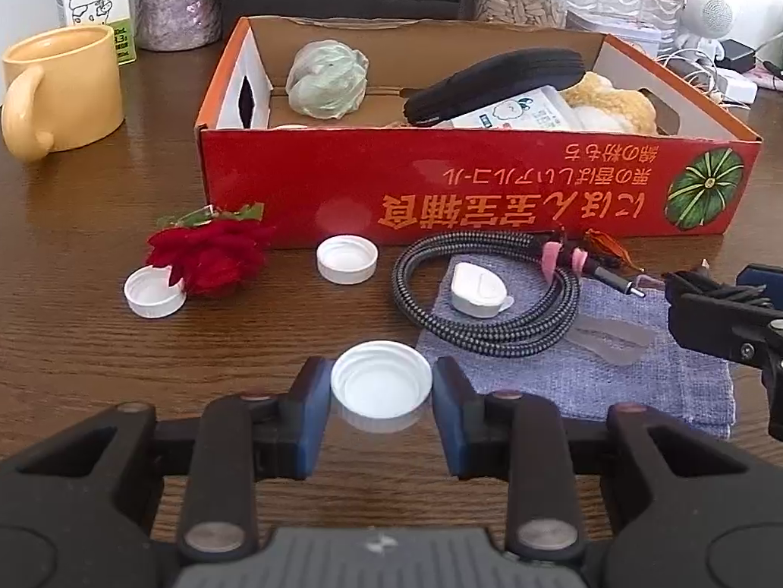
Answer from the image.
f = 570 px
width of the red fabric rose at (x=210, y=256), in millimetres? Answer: About 33 millimetres
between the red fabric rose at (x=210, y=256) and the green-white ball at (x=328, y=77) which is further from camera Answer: The green-white ball
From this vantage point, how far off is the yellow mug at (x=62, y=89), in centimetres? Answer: About 35.5 centimetres
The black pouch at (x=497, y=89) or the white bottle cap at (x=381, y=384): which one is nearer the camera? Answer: The white bottle cap
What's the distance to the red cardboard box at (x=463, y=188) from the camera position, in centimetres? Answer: About 28.3 centimetres
